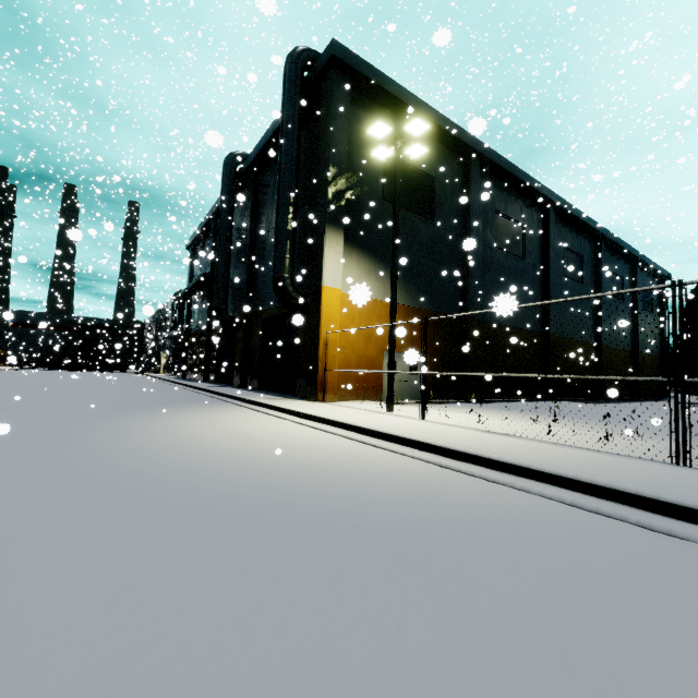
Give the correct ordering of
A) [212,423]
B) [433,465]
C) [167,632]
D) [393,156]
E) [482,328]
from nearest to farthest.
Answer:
[167,632] < [433,465] < [212,423] < [393,156] < [482,328]

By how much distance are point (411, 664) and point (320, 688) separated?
50 centimetres

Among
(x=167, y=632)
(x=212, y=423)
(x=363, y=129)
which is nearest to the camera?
(x=167, y=632)

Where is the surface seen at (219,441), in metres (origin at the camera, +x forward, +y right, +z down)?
(7.32, -2.71, 1.93)

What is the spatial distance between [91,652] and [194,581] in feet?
2.30

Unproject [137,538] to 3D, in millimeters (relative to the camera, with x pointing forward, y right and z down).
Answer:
(3070, -1857, 1665)

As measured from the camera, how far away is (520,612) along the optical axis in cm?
228

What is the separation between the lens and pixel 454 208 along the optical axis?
69.3 ft

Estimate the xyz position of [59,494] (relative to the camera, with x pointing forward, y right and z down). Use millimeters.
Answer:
(3979, -3301, 1660)

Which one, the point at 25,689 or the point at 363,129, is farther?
the point at 363,129

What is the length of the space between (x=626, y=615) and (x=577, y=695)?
0.93 m

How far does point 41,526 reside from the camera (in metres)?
3.21

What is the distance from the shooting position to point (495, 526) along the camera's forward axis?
3.60 metres

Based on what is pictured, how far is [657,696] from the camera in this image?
1.71 meters

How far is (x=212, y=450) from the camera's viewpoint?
6422mm

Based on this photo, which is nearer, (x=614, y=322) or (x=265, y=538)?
(x=265, y=538)

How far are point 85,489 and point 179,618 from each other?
2998mm

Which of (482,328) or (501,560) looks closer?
(501,560)

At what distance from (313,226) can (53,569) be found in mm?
16425

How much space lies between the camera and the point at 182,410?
12.2 metres

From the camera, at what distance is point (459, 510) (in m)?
3.98

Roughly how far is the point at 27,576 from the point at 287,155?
16819 millimetres

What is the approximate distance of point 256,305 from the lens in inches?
893
